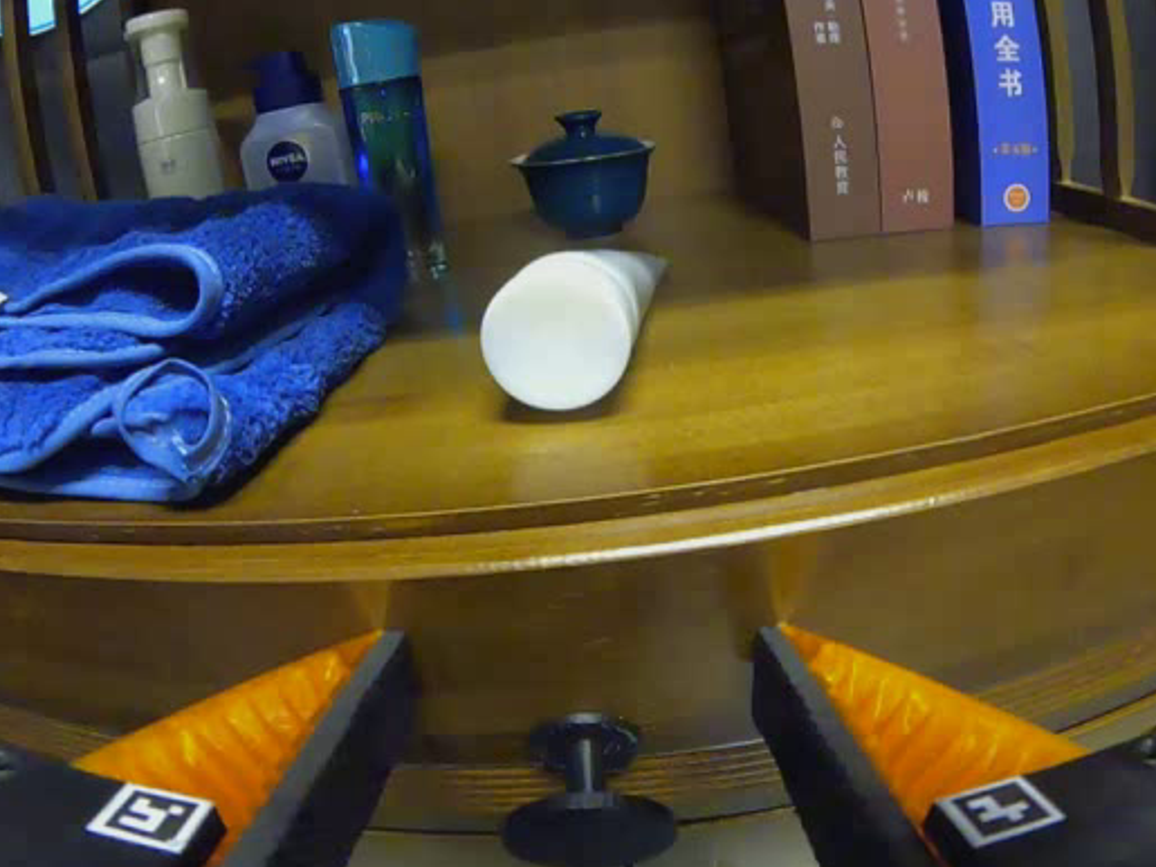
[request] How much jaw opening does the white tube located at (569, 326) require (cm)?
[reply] I'd estimate 3.7 centimetres.
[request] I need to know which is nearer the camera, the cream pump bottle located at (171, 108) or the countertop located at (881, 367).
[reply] Pretty sure it's the countertop.
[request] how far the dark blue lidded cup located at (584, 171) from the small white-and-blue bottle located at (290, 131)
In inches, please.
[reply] About 6.1 inches.
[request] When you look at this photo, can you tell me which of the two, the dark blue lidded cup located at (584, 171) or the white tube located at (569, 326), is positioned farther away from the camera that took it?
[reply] The dark blue lidded cup is farther.
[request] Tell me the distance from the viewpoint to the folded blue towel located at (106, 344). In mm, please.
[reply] 160 millimetres or so.
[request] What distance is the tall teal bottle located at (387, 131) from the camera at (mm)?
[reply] Approximately 319 millimetres.
